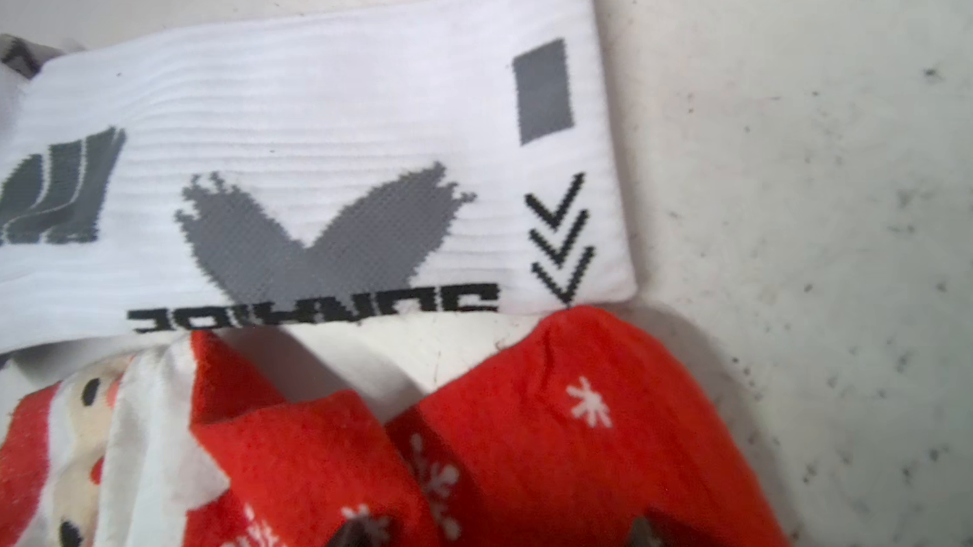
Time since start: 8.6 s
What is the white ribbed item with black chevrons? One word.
Sock
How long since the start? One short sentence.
It has been 8.6 s since the start.
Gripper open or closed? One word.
Open
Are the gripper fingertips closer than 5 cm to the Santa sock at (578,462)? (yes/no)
yes
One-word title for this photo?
Socks
